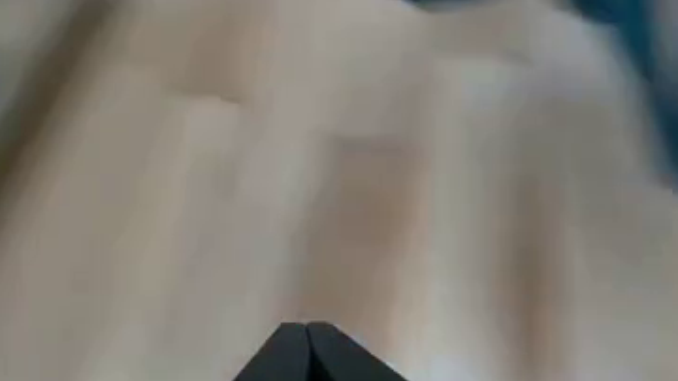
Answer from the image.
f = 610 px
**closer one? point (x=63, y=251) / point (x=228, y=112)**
Point (x=63, y=251).

